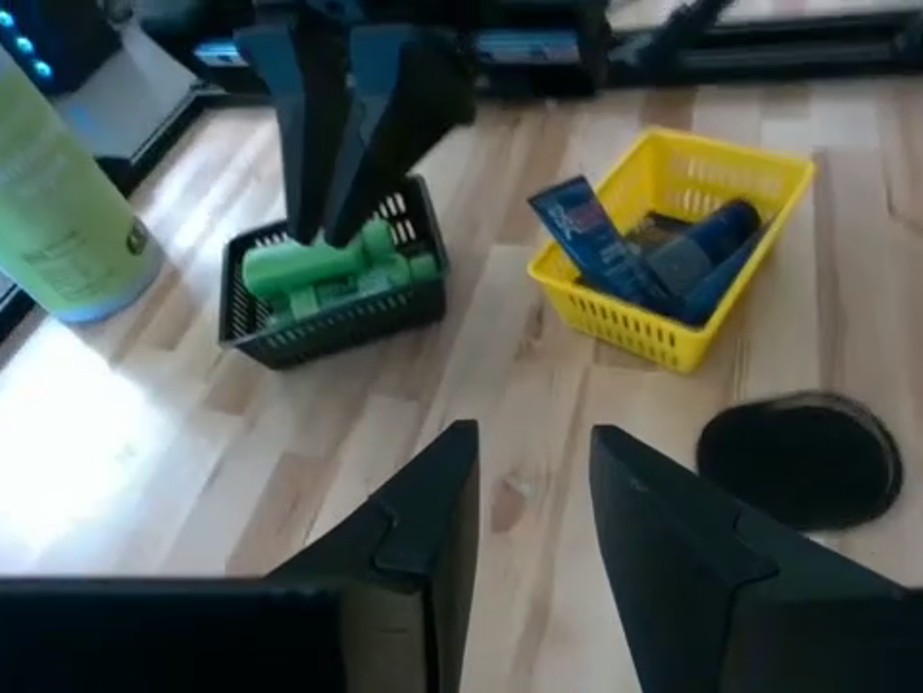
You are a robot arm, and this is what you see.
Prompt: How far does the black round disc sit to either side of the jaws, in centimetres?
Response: Right by 15.7 centimeters

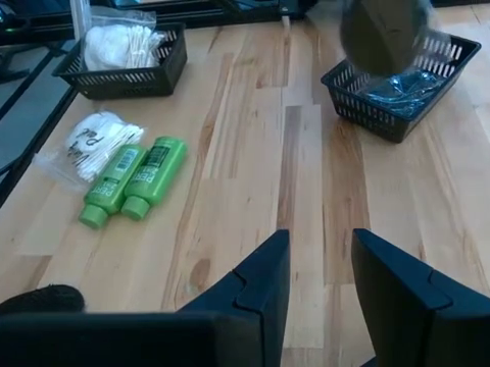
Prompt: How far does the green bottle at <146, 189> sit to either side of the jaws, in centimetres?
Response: Left by 15.9 centimeters

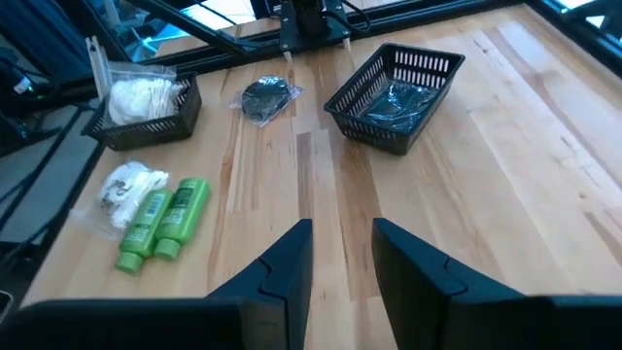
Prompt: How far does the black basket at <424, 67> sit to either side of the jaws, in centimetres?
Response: Right by 13.1 centimeters

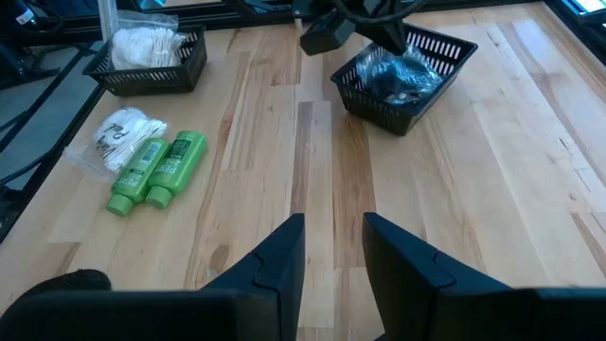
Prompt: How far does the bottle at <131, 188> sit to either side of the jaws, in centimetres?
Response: Left by 20.4 centimeters

